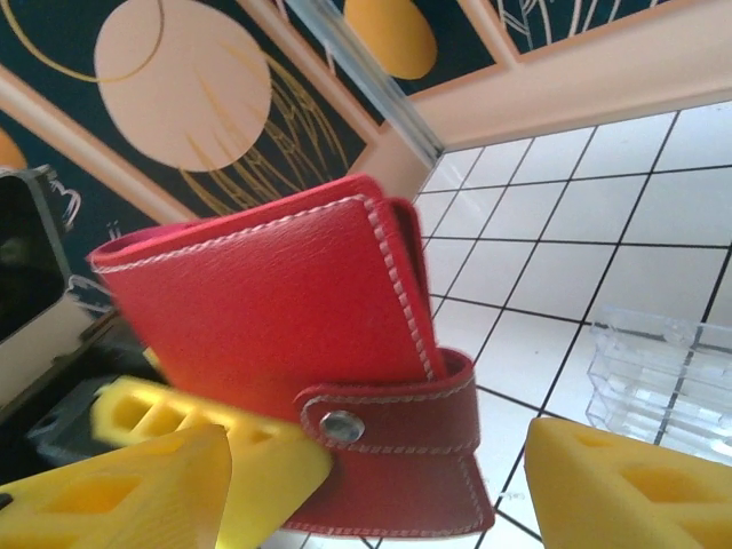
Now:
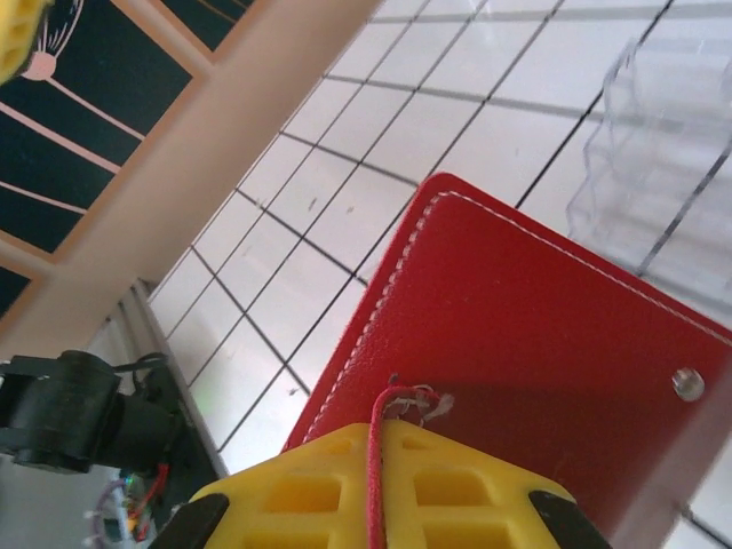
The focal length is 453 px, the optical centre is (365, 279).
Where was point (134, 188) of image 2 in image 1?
hidden
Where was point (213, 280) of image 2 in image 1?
hidden
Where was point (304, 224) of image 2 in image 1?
hidden
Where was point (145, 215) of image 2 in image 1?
hidden
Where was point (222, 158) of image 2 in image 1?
hidden
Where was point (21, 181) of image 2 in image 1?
hidden
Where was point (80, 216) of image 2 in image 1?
hidden
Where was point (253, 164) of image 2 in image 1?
hidden
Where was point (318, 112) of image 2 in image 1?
hidden
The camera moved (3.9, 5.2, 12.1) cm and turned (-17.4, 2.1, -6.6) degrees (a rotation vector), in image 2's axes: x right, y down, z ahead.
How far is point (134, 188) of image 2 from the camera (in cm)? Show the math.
Same point in image 1: hidden, so can't triangulate
Depth ≈ 62.1 cm
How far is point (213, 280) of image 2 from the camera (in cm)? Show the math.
Same point in image 1: hidden, so can't triangulate
Depth ≈ 54.5 cm
